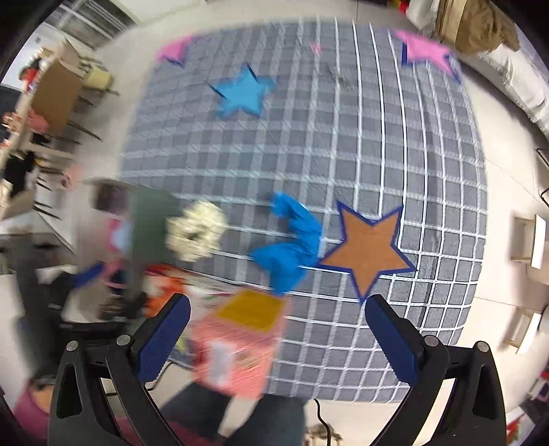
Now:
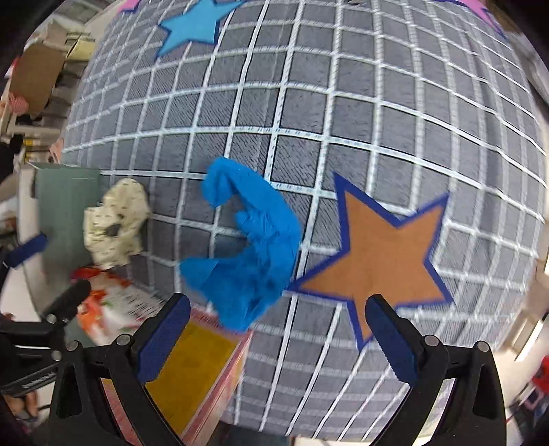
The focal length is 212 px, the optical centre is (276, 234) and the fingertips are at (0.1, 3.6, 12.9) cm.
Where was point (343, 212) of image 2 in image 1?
[342, 220]
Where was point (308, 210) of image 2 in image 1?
[324, 220]
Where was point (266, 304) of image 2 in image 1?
[302, 274]
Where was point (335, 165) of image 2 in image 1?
[337, 196]
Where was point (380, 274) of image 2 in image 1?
[366, 253]
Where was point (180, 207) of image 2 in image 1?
[245, 220]
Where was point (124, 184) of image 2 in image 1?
[206, 206]
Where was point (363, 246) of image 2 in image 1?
[355, 238]
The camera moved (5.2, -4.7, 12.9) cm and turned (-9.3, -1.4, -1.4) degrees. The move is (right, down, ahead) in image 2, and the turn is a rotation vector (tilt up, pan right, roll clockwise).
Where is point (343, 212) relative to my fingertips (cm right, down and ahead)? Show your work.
Match in image 1: (342, 220)
Lens distortion: small
With the camera's turn undone = (342, 220) rotated by (9.3, 1.4, 1.4) degrees = (350, 186)
Shift in y = 186 - 212 = -26 px
Pixels from centre = 186 - 234 = -48 px
Depth = (focal length * move down - pixels from centre * move ahead) / shift = (212 * (-4.7) - (-48) * 12.9) / (-26) = (-996.4 - (-619.2)) / (-26) = -377.2 / (-26) = 14.5 cm
Right of the camera ≈ 4.7 cm
Down from the camera ≈ -1.6 cm
Offset = (right, down, depth) - fingertips = (4.7, -1.6, 14.5) - (0.1, 3.6, 12.9) = (4.6, -5.2, 1.6) cm
If I closed now, would that point be between the fingertips? no
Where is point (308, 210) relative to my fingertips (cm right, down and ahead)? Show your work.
Match in image 1: (324, 220)
Lens distortion: small
With the camera's turn undone = (324, 220) rotated by (9.3, 1.4, 1.4) degrees = (331, 186)
Shift in y = 186 - 210 = -24 px
Pixels from centre = 186 - 234 = -48 px
Depth = (focal length * move down - pixels from centre * move ahead) / shift = (212 * (-4.7) - (-48) * 12.9) / (-24) = (-996.4 - (-619.2)) / (-24) = -377.2 / (-24) = 15.7 cm
Right of the camera = (x - centre x) * depth / focal length = (308 - 276) * 15.7 / 212 = 2.4 cm
Down from the camera = (y - centre y) * depth / focal length = (210 - 234) * 15.7 / 212 = -1.8 cm
Offset = (right, down, depth) - fingertips = (2.4, -1.8, 15.7) - (0.1, 3.6, 12.9) = (2.3, -5.4, 2.8) cm
If I closed now, would that point be between the fingertips? no
